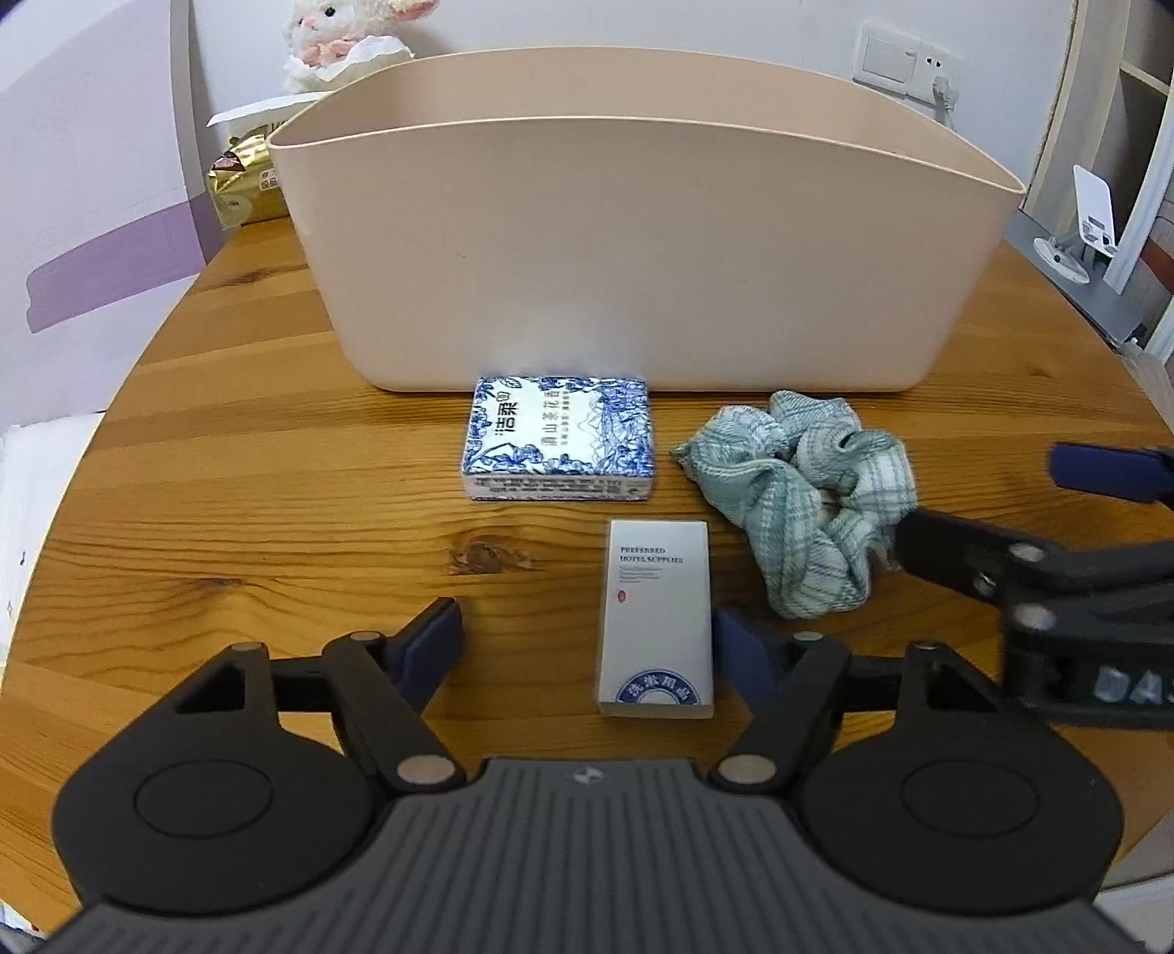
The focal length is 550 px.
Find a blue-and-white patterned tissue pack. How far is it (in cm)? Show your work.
Location: (560, 439)
Opposite edges: (466, 438), (652, 439)
Span in the image = √((652 - 466)² + (439 - 438)²) = 186 px
Actual span ≈ 6.3 cm
Depth = focal length × actual span / span in the image = 550 × 6.3 / 186 = 18.6 cm
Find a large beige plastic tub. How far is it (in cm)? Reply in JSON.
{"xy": [646, 243], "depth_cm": 15.8}
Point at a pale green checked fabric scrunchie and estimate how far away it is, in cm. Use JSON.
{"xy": [804, 500], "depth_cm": 15.1}
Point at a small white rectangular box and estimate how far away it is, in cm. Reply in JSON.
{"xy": [657, 617], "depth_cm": 15.0}
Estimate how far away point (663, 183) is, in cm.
14.1
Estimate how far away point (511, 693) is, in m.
0.150
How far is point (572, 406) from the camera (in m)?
0.191
